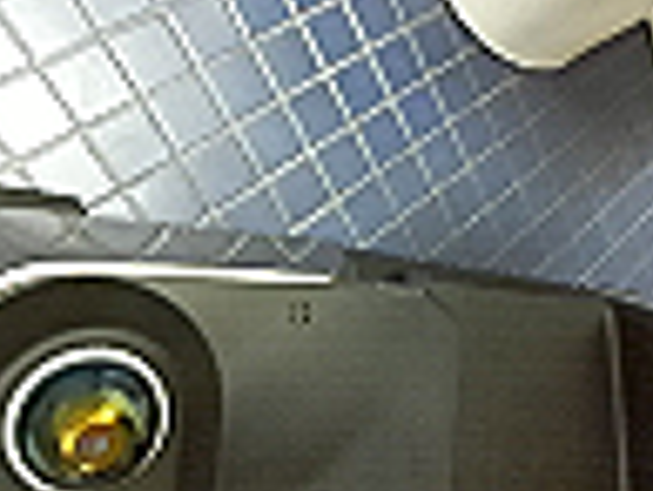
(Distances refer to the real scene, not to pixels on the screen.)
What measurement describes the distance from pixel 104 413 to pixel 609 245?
0.716m

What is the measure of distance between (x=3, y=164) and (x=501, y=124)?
1.594 feet

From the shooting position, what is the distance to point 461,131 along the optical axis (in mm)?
654

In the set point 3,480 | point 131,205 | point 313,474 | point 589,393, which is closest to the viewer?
point 3,480

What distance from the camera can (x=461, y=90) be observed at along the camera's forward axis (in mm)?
654

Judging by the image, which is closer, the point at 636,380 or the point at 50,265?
the point at 50,265

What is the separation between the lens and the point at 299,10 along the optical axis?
1.892ft

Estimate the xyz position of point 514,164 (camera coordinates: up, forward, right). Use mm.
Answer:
(94, 690, 220)

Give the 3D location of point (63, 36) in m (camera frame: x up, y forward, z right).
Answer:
(0.157, 0.494, -0.196)

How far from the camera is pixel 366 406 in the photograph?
11.27 inches

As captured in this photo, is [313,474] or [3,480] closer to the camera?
[3,480]

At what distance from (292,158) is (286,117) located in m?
0.037

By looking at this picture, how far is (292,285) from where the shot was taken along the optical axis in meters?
0.270

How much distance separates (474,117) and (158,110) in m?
0.333

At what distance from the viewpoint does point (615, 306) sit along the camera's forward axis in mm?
437

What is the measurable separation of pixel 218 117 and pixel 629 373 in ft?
1.292

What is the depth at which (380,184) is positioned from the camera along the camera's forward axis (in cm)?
61.0

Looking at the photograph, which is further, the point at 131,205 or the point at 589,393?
the point at 131,205

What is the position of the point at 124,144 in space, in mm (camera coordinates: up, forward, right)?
(80, 510, -159)

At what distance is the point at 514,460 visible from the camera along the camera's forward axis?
0.370 m

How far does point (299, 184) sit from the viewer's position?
0.573 metres

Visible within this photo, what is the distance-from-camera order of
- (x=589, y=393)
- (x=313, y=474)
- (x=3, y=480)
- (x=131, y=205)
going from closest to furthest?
(x=3, y=480), (x=313, y=474), (x=589, y=393), (x=131, y=205)

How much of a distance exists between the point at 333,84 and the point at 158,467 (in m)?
0.434
